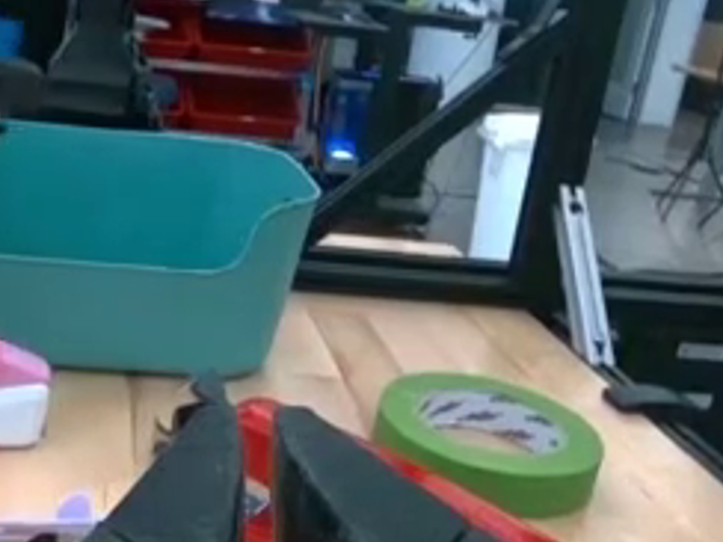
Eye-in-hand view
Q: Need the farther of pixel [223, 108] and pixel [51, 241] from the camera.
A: Pixel [223, 108].
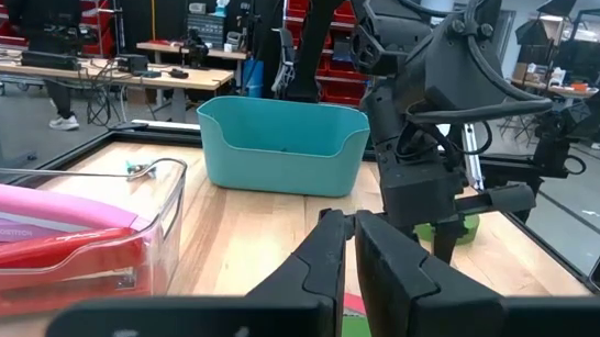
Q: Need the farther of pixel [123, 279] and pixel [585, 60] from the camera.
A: Pixel [585, 60].
